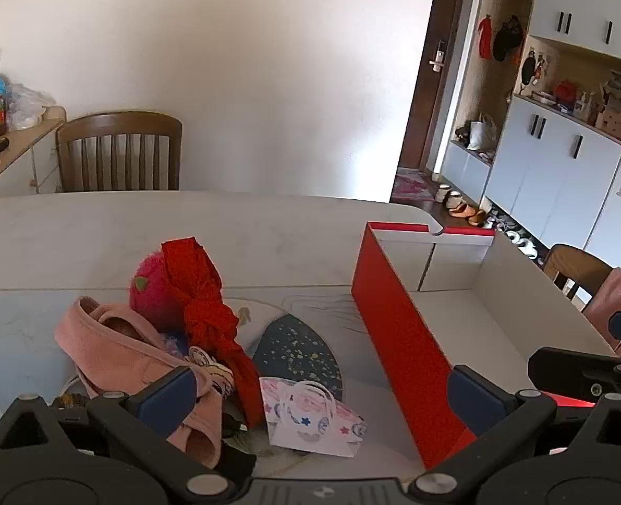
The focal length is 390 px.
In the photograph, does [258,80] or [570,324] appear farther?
[258,80]

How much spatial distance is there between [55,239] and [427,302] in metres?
0.582

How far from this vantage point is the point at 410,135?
10.255 ft

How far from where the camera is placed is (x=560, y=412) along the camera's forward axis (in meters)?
0.079

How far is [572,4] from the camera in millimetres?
1568

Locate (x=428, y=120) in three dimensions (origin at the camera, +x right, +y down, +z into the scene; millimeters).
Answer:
(986, -1126, 3068)

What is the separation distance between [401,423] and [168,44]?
1259 mm

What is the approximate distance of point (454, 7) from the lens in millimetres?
2533

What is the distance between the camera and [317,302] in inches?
19.56

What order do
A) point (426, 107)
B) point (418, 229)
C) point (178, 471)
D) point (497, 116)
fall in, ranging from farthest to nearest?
point (426, 107), point (497, 116), point (418, 229), point (178, 471)

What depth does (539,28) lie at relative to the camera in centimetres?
187.6

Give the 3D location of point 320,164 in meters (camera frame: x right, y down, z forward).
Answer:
(0.036, -0.332, 1.456)

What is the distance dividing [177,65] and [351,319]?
1087 mm

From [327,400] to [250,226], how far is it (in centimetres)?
36.1

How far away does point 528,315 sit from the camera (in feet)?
1.421

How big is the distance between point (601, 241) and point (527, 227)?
0.607m

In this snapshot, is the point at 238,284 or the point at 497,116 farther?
the point at 497,116

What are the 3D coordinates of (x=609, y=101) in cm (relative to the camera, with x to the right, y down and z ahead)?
(176.6, -93.7, 169.7)

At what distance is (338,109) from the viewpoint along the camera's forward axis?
1350 mm

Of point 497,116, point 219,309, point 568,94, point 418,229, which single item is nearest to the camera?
point 219,309

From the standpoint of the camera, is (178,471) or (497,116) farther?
(497,116)

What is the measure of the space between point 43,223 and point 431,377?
0.650m

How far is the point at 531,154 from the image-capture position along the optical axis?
213.0cm
